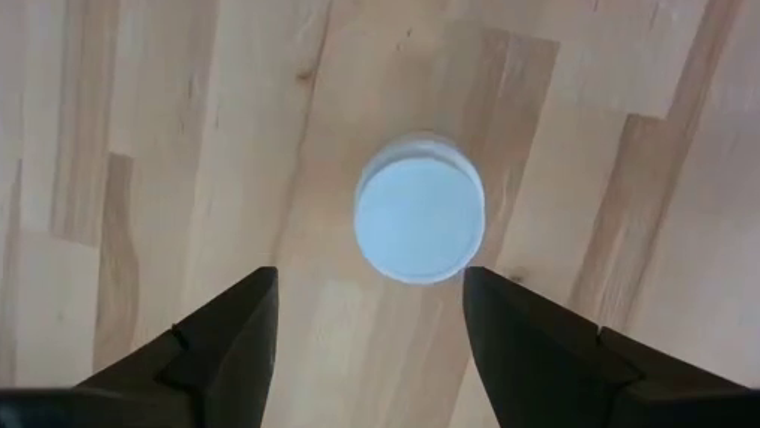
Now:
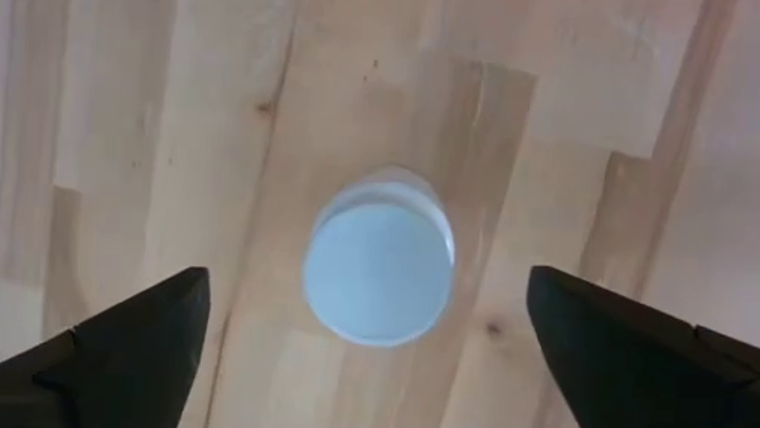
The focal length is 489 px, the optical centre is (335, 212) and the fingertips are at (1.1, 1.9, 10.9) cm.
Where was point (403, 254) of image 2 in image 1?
[442, 201]
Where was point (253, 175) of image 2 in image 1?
[294, 141]
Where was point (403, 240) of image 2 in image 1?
[441, 190]
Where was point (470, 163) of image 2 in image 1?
[496, 125]
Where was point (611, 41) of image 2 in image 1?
[630, 6]
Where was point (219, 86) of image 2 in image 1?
[262, 57]
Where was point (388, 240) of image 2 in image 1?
[428, 190]
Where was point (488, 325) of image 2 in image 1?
[511, 271]
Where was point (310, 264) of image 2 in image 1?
[362, 208]
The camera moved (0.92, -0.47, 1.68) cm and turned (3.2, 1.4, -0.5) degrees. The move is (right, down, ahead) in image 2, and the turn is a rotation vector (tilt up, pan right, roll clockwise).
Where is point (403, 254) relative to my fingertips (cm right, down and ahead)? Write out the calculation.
Match in image 1: (442, 201)
Lens distortion: small
Corrected for the turn = (442, 201) rotated by (-3.2, -1.4, 0.5) degrees = (430, 229)
Shift in x = 430 - 403 = 27 px
Pixels from centre = 430 - 335 = 95 px
Depth = (focal length · move right - pixels from centre · move ahead) / shift = (489 · 0.92 - 95 · 1.68) / 27 = (449.88 - 159.6) / 27 = 290.28 / 27 = 10.8 cm
Right of the camera = (x - centre x) · depth / focal length = (403 - 335) · 10.8 / 489 = 1.5 cm
Down from the camera = (y - centre y) · depth / focal length = (254 - 212) · 10.8 / 489 = 0.9 cm
From the fingertips = (right, down, depth) - fingertips = (1.5, 0.9, 10.8) - (1.1, 1.9, 10.9) = (0.4, -1.0, -0.1) cm
Would the fingertips close on that exact spot? yes
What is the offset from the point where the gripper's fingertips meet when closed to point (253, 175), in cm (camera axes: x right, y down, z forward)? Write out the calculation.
Match in image 1: (294, 141)
Lens distortion: small
Corrected for the turn = (294, 141) rotated by (-3.2, -1.4, 0.5) degrees = (283, 168)
Shift in x = 283 - 253 = 30 px
Pixels from centre = 283 - 335 = -52 px
Depth = (focal length · move right - pixels from centre · move ahead) / shift = (489 · 0.92 - (-52) · 1.68) / 30 = (449.88 - (-87.36)) / 30 = 537.24 / 30 = 17.9 cm
Right of the camera = (x - centre x) · depth / focal length = (253 - 335) · 17.9 / 489 = -3.0 cm
Down from the camera = (y - centre y) · depth / focal length = (175 - 212) · 17.9 / 489 = -1.4 cm
From the fingertips = (right, down, depth) - fingertips = (-3.0, -1.4, 17.9) - (1.1, 1.9, 10.9) = (-4.1, -3.3, 7.0) cm
Would the fingertips close on that exact spot? no
